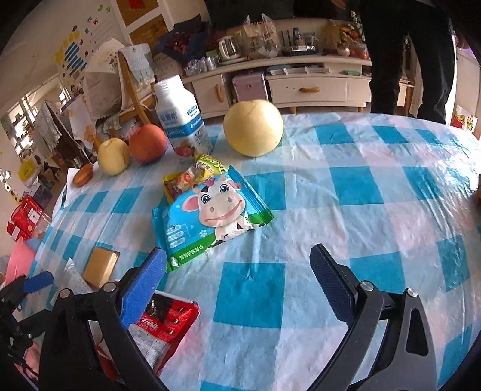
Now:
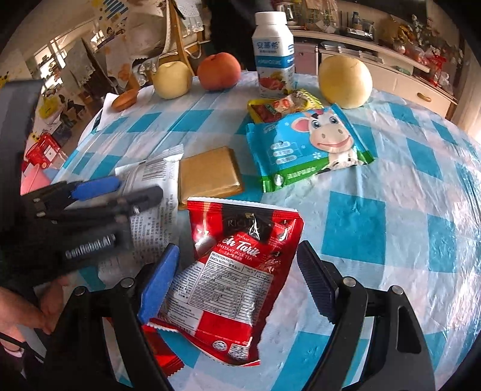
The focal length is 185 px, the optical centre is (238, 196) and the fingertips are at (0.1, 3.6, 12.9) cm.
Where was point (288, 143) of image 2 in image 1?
[179, 226]
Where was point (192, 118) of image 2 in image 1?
[127, 197]
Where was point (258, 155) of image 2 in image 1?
[160, 240]
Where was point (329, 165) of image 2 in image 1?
[217, 239]
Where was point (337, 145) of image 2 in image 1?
[225, 216]
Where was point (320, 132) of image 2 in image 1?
[209, 206]
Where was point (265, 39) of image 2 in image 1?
[165, 112]
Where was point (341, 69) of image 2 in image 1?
[241, 118]
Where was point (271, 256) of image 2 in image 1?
[166, 332]
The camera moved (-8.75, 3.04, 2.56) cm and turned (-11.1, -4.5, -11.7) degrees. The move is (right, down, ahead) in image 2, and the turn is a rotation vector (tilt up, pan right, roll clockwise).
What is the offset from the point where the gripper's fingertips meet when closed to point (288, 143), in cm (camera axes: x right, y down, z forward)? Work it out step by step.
Match in image 1: (179, 226)
Lens distortion: small
Corrected for the turn = (179, 226) rotated by (11.1, 4.5, 11.7) degrees = (194, 179)
Parallax in x = 194 - 288 = -94 px
Pixels from centre = 194 - 238 = -44 px
Depth = (focal length * move right - pixels from centre * move ahead) / parallax = (185 * (-8.75) - (-44) * 2.56) / (-94) = (-1618.75 - (-112.64)) / (-94) = -1506.11 / (-94) = 16.0 cm
Right of the camera: about 4.6 cm
Down from the camera: about -4.9 cm
Offset = (right, down, depth) - fingertips = (4.6, -4.9, 16.0) - (0.1, 3.6, 12.9) = (4.5, -8.5, 3.1) cm
Between the fingers? no
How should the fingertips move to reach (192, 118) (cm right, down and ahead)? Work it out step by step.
Match in image 1: (127, 197)
Lens distortion: too large to triangulate
Estimated depth: about 25.2 cm
Right of the camera: about -6.9 cm
Down from the camera: about -11.7 cm
Offset = (right, down, depth) - fingertips = (-6.9, -11.7, 25.2) - (0.1, 3.6, 12.9) = (-7.0, -15.3, 12.3) cm
Between the fingers? no
